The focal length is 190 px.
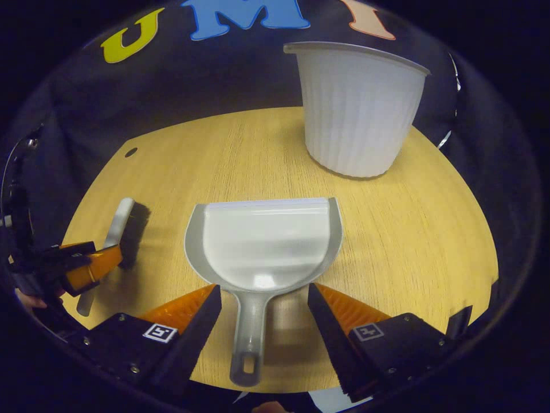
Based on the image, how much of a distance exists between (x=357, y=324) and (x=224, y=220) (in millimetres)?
205

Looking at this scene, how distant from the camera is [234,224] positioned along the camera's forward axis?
23.7 cm

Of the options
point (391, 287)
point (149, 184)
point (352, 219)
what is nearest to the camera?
point (391, 287)

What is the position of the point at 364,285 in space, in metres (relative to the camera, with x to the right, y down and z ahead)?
(0.106, 0.099, 0.183)

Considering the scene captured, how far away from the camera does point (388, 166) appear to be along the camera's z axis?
25.8 centimetres

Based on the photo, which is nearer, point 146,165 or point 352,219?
point 352,219

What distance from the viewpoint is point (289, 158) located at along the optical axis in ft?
1.086

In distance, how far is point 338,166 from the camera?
0.272 metres

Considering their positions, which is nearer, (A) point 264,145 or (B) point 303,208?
(B) point 303,208

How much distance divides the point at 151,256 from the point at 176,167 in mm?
225

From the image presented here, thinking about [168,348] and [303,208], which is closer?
[168,348]

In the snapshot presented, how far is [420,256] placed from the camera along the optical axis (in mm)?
191

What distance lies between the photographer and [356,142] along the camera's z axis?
0.721 feet

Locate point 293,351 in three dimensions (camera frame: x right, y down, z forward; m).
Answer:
(0.023, 0.169, 0.140)

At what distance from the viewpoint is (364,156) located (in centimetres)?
23.7

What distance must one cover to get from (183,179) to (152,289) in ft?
0.753

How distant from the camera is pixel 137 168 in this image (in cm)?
38.5

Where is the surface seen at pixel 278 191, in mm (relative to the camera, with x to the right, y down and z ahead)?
(6, -26, 284)

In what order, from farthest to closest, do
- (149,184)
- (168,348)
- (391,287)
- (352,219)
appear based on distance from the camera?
(149,184)
(352,219)
(391,287)
(168,348)

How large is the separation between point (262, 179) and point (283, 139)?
0.441 ft

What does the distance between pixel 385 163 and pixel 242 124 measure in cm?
35.6

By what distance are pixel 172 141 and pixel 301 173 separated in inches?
14.99

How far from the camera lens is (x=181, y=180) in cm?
32.6
